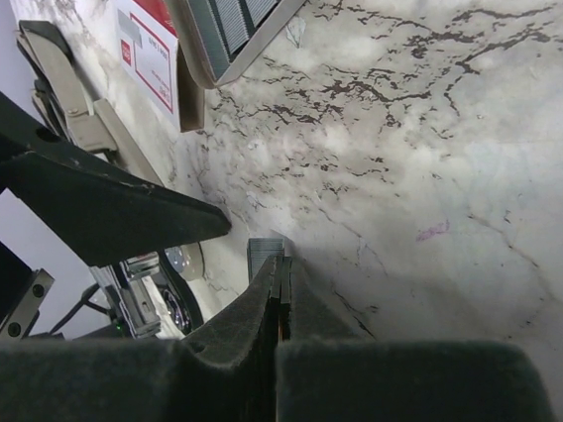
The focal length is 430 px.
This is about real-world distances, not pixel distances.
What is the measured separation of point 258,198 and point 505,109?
3.97 inches

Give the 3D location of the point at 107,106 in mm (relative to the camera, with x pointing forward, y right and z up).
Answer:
(299, -118, 71)

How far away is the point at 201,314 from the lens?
0.271 m

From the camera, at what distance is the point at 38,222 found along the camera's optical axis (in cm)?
71.2

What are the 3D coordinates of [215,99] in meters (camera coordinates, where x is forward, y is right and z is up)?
(0.165, -0.025, 0.043)

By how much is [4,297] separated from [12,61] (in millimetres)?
564

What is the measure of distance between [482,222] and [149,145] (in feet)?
0.691

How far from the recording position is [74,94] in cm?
31.2

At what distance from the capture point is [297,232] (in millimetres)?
145

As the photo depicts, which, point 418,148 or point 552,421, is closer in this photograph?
point 552,421

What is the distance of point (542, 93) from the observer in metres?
0.067

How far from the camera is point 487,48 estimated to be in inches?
2.86

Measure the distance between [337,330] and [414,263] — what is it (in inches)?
1.26

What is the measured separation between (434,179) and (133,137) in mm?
227

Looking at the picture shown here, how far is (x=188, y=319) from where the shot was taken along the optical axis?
272mm

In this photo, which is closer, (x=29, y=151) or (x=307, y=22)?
(x=307, y=22)

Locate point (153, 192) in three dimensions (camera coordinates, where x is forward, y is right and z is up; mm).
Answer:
(177, -52, 7)

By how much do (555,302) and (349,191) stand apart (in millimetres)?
56

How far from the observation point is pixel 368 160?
0.348 ft

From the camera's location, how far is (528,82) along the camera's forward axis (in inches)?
2.71

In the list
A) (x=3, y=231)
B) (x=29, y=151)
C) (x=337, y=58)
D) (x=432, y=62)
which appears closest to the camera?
(x=432, y=62)

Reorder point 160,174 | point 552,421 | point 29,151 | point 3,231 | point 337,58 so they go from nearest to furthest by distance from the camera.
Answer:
point 552,421 → point 337,58 → point 29,151 → point 160,174 → point 3,231

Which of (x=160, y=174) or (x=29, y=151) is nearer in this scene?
(x=29, y=151)
